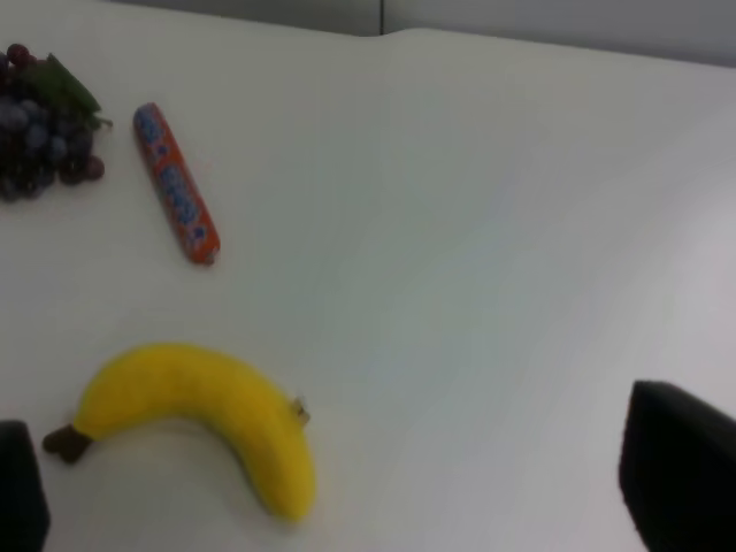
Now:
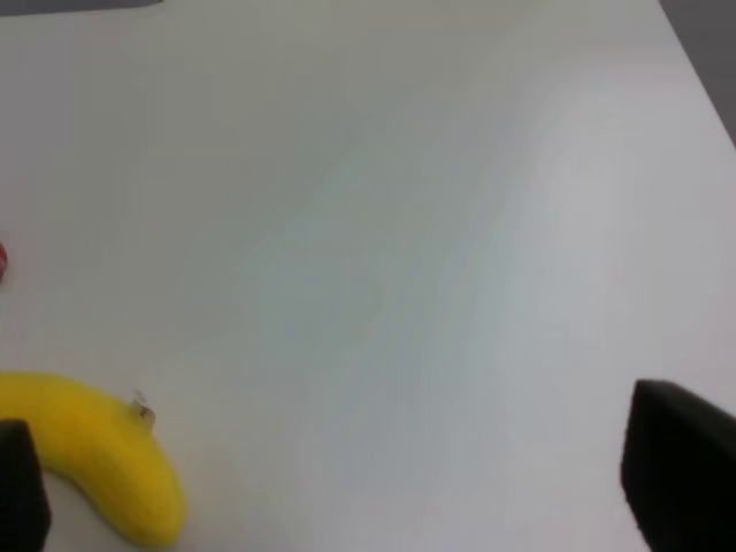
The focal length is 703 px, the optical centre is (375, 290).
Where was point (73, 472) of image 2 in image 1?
[241, 445]
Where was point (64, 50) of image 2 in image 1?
[296, 68]
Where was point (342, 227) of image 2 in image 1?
[493, 288]
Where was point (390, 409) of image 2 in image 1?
[497, 465]
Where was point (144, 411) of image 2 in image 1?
[301, 411]
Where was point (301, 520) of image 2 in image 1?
[403, 536]
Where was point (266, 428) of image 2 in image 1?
[391, 450]
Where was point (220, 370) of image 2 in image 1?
[364, 389]
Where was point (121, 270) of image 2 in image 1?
[304, 281]
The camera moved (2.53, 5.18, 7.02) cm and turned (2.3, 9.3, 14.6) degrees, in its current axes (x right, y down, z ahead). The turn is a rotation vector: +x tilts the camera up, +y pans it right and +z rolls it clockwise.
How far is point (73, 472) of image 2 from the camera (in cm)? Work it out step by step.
Same point in image 1: (241, 445)
Lens distortion: small
Without the rotation = (241, 445) rotated by (-2.3, -9.3, -14.6) degrees = (167, 527)
Disparity in x = 167 - 73 = 94 px
Pixels from centre = 167 - 375 = -208 px
Depth = (focal length * move right - pixels from centre * move ahead) / disparity = (703 * 2.53 - (-208) * 7.02) / 94 = (1778.59 - (-1460.16)) / 94 = 3238.75 / 94 = 34.5 cm
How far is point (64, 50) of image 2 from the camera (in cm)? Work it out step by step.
Same point in image 1: (296, 68)
Lens distortion: small
Without the rotation = (296, 68) rotated by (-2.3, -9.3, -14.6) degrees = (128, 133)
Disparity in y = 133 - 50 = 83 px
Pixels from centre = 133 - 290 = -157 px
Depth = (focal length * move down - pixels from centre * move ahead) / disparity = (703 * 5.18 - (-157) * 7.02) / 83 = (3641.54 - (-1102.14)) / 83 = 4743.68 / 83 = 57.2 cm
